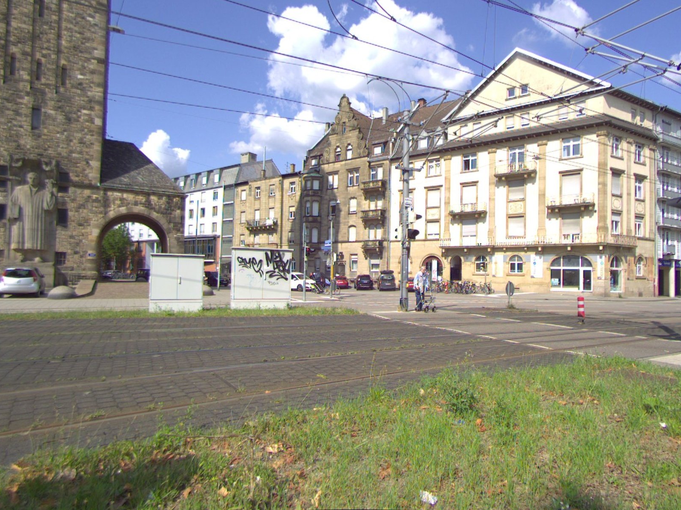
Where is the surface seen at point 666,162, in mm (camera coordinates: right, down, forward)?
(34109, -9260, 42418)

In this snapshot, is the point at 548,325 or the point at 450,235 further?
the point at 450,235

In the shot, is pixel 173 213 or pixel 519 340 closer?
pixel 519 340

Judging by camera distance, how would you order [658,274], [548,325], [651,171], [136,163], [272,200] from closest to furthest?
[548,325] → [136,163] → [651,171] → [658,274] → [272,200]

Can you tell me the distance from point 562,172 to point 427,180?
46.9 ft

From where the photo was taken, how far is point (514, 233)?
41871 millimetres

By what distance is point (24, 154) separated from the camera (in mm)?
26692

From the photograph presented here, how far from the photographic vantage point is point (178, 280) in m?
13.6

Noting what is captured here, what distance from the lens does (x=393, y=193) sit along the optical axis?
51.3 meters

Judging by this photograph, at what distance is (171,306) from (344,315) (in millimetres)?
5484

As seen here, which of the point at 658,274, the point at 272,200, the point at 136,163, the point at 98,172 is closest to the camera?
the point at 98,172

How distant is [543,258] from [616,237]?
6.46m

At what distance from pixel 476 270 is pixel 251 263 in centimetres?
3467

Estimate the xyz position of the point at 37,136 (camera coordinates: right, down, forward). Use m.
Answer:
(-19.14, -7.20, 27.44)

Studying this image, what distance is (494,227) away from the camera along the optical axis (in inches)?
1708

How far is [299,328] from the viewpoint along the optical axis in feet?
32.6

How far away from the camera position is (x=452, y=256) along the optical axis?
156 ft

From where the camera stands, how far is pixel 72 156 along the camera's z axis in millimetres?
28282

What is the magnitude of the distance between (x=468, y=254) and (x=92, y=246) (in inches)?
1358

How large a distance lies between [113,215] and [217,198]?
4107 centimetres

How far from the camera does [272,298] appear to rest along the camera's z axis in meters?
14.7

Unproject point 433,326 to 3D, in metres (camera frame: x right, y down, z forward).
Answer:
(2.41, 1.77, 10.72)
